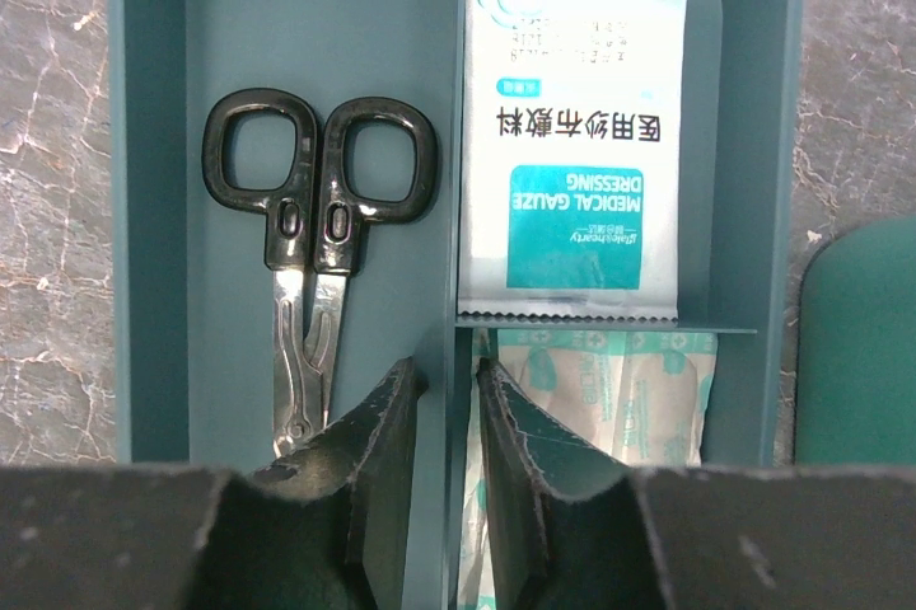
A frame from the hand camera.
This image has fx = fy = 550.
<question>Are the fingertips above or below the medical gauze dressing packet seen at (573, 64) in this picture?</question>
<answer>below</answer>
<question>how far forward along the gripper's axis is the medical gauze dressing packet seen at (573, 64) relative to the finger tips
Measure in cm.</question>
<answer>5.3</answer>
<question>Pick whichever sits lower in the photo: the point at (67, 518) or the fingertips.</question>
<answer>the point at (67, 518)</answer>
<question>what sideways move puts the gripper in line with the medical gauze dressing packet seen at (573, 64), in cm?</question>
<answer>right 3.2</answer>
